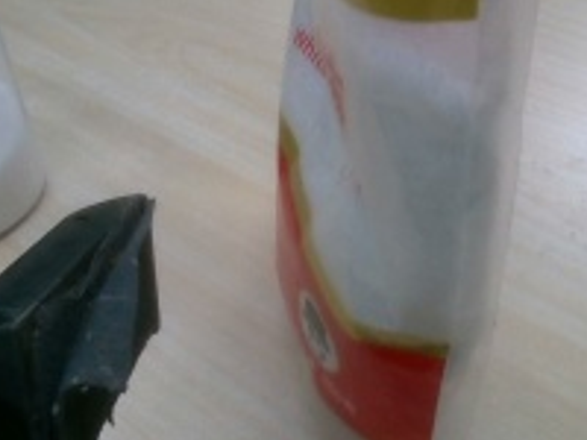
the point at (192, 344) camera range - 0.208 m
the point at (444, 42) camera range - 0.086 m
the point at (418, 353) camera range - 0.127 m
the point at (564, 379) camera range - 0.192 m
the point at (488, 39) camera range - 0.083 m
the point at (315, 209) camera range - 0.146 m
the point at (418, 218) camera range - 0.106 m
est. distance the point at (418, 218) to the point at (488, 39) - 0.033 m
